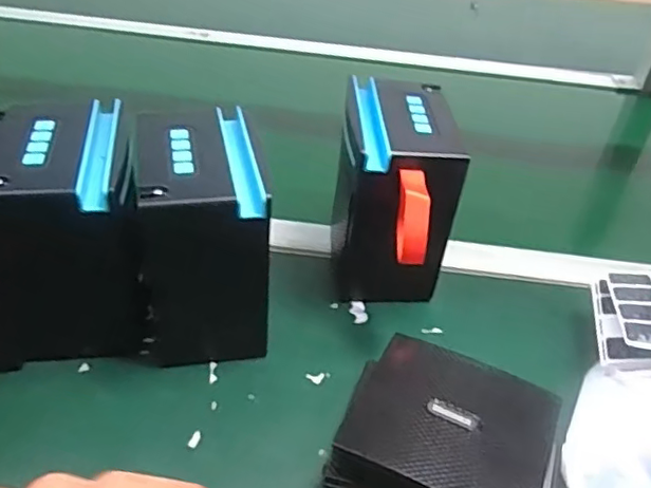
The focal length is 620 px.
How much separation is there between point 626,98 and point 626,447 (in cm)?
68.7

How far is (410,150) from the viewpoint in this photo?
0.423m

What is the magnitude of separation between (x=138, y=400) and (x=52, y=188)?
0.492 ft

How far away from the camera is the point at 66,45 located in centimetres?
183.6

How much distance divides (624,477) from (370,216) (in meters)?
0.246

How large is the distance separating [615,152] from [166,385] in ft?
2.672

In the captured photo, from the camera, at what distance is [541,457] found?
351 millimetres

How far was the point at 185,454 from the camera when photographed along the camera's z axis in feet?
1.268

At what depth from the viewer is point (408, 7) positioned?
2.348m

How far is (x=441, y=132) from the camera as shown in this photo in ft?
1.462

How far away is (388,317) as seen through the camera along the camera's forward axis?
49.1 cm

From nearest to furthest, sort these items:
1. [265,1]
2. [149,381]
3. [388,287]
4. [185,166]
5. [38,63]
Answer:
1. [185,166]
2. [149,381]
3. [388,287]
4. [38,63]
5. [265,1]

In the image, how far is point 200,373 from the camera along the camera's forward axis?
43.9 centimetres

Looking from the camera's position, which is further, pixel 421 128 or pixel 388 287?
pixel 388 287

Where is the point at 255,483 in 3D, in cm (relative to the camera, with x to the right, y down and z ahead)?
(-4.2, 14.5, 37.8)

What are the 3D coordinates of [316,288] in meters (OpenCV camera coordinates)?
(-0.007, 0.037, 0.519)

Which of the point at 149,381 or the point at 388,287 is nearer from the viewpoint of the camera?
the point at 149,381

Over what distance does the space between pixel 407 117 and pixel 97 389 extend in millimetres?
287

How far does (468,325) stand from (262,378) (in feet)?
0.562

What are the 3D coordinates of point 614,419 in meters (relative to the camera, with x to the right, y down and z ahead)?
(0.188, 0.114, 0.404)

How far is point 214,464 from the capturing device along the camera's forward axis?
1.259 ft

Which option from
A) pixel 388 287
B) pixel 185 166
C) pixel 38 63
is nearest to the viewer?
pixel 185 166

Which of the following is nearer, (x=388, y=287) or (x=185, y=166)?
(x=185, y=166)
